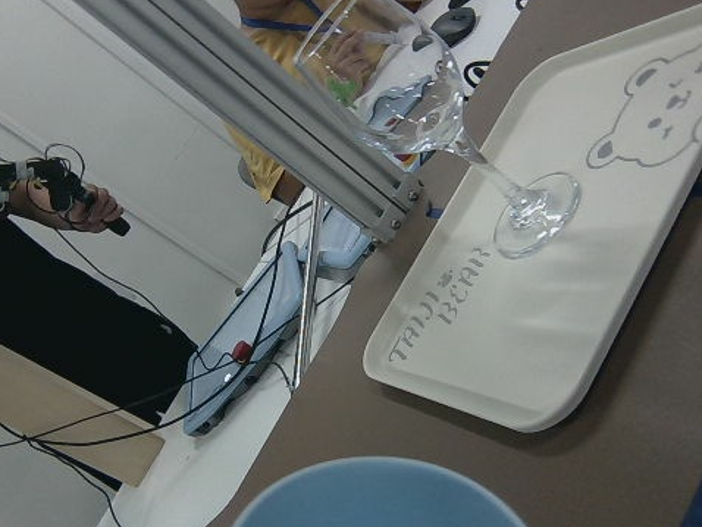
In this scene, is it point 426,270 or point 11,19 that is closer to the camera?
point 426,270

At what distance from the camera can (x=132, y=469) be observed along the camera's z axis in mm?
1122

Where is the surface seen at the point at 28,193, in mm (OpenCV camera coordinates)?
(-653, -143, 1373)

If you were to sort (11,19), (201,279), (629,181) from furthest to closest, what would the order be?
(201,279)
(11,19)
(629,181)

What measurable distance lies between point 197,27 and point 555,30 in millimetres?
318

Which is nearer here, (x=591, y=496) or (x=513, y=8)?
(x=591, y=496)

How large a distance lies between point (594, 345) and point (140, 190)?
2.220m

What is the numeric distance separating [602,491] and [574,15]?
45.5 centimetres

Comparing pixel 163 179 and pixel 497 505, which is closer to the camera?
pixel 497 505

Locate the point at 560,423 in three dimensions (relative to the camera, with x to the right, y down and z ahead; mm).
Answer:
(109, 83, 355)

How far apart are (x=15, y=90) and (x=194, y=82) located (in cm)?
191.7

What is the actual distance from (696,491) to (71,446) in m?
1.016

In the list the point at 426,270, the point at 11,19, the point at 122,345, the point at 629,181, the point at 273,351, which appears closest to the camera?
the point at 629,181

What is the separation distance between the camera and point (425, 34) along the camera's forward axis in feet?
1.316

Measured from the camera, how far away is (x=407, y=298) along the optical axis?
541 millimetres

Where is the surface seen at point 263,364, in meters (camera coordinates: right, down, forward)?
(-0.124, 0.144, 0.961)

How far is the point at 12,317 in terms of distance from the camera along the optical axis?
4.315 feet

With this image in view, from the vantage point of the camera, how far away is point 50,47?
222.0 centimetres

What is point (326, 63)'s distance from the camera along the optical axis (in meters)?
0.394

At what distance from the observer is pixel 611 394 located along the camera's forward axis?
341mm

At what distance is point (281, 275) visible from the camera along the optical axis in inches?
41.60

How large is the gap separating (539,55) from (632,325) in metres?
0.350

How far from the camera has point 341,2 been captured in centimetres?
39.9
